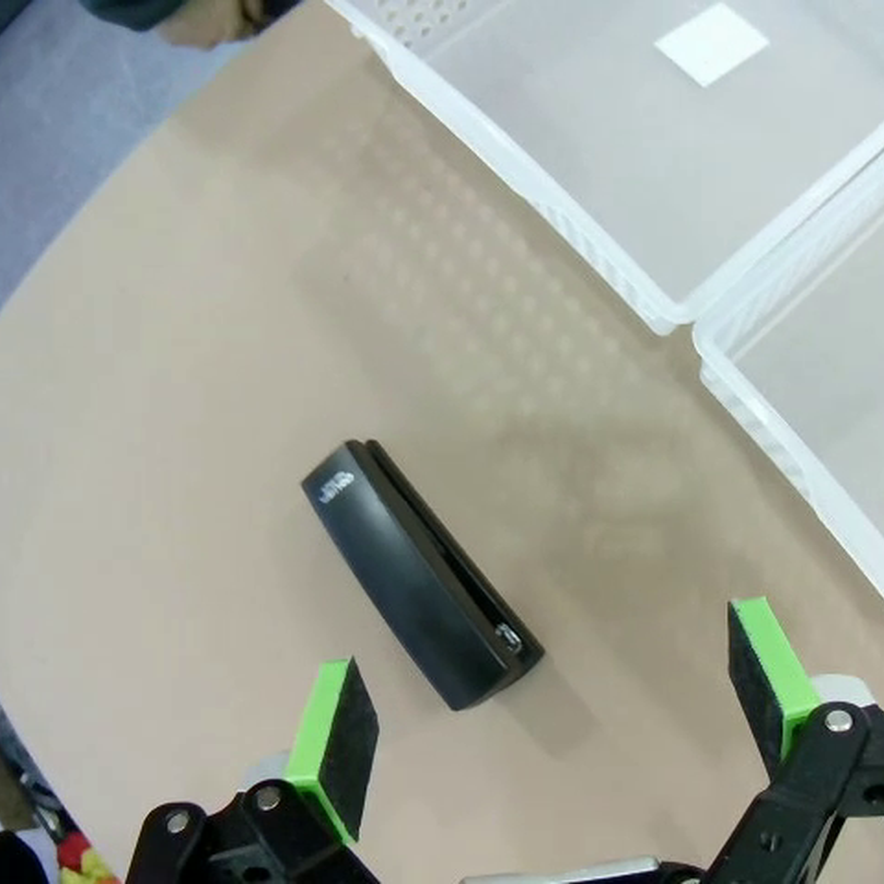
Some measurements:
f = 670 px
From the lens, the black stapler is about 23.7 cm away.
In real life, the black stapler is about 11.2 cm long.
